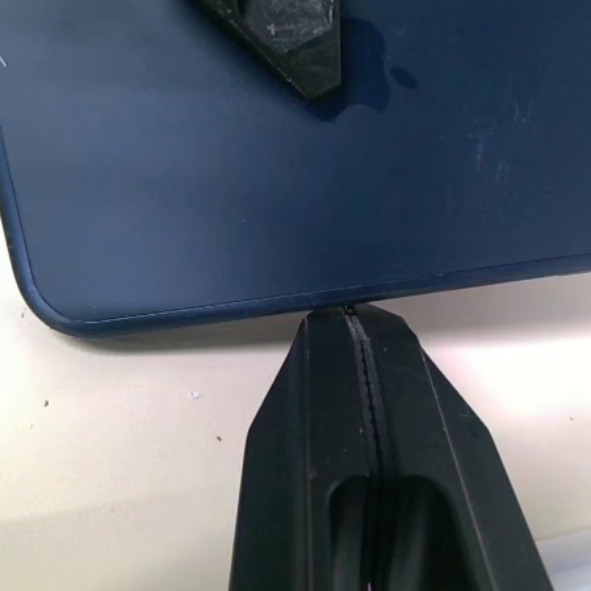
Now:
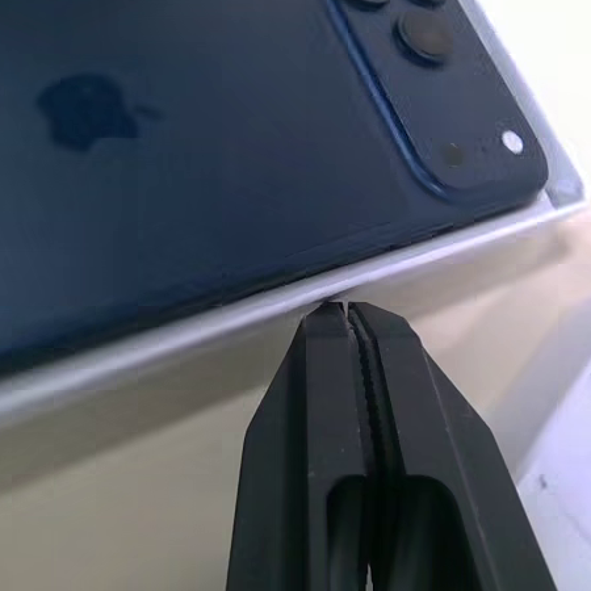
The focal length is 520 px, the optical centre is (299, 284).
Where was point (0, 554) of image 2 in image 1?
out of view
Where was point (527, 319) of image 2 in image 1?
out of view
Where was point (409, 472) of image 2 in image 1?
on the gripper
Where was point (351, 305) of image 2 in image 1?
on the gripper
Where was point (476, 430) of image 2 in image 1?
on the gripper
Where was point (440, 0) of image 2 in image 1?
out of view
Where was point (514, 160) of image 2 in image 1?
out of view
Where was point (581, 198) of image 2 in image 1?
out of view
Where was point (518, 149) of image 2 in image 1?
out of view
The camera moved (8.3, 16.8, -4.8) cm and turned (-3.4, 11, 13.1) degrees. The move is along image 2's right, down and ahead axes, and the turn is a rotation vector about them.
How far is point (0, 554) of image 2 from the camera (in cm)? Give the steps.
Match in image 1: out of view, so can't triangulate
Estimated depth: about 8.9 cm
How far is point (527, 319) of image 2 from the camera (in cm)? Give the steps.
Match in image 1: out of view, so can't triangulate
Estimated depth: about 14.8 cm
